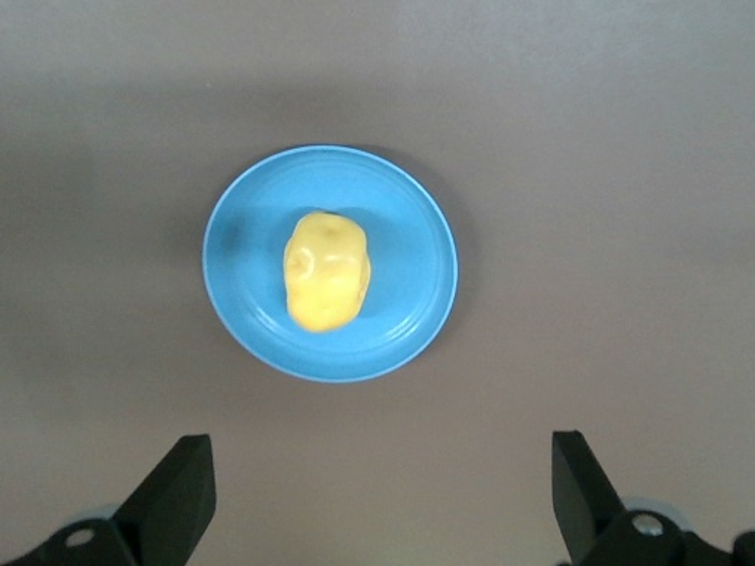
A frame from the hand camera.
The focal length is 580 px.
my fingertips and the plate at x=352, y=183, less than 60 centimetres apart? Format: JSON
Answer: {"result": true}
